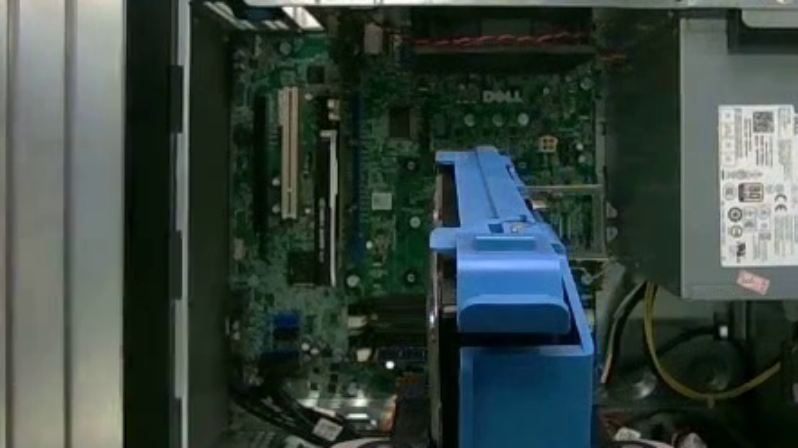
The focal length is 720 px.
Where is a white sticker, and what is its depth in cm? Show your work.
Location: (760, 136)
Edge pixels: (762, 105), (762, 266)
Size in the image = 266 − 105 = 161 px
Real size ≈ 7.7 cm
Depth = focal length × real size ÷ size in the image = 720 × 7.7 ÷ 161 = 34.4 cm
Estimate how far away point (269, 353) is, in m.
0.468
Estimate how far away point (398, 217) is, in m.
0.480
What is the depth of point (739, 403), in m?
0.472
